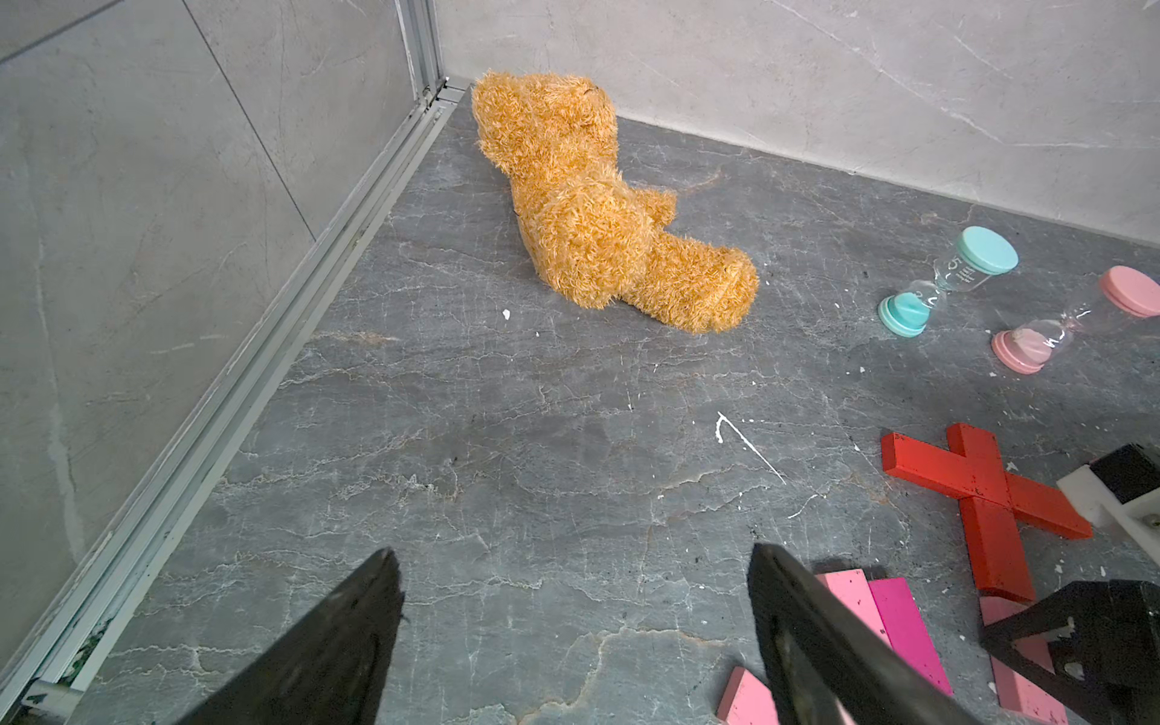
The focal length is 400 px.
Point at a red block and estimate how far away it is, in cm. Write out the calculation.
Position in the image: (1000, 570)
Edges: (969, 557), (1021, 543)
Apparent size = √((1021 − 969)² + (557 − 543)²) = 54 px
Real size ≈ 3.8 cm
Distance from the camera = focal length × real size ÷ apparent size = 400 × 3.8 ÷ 54 = 28.1 cm
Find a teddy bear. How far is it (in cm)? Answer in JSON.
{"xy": [602, 248], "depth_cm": 21.9}
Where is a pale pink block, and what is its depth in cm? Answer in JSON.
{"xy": [1021, 696], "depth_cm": 24.7}
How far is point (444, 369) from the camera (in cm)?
32.7
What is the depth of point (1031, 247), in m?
0.484
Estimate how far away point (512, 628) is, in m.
0.248
